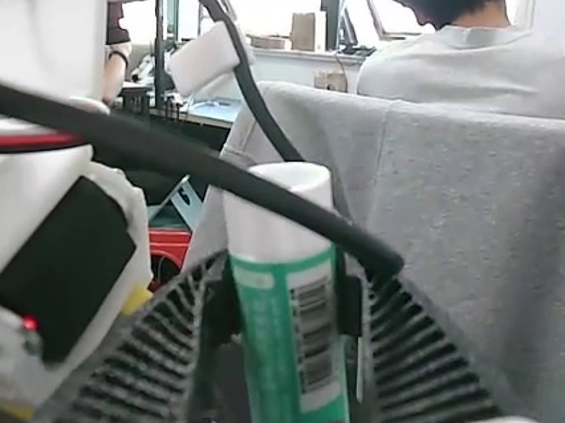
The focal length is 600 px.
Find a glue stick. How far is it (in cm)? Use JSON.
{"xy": [293, 367], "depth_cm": 12.0}
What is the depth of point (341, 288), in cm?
12.3
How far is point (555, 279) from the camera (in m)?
0.518
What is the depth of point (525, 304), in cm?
52.6
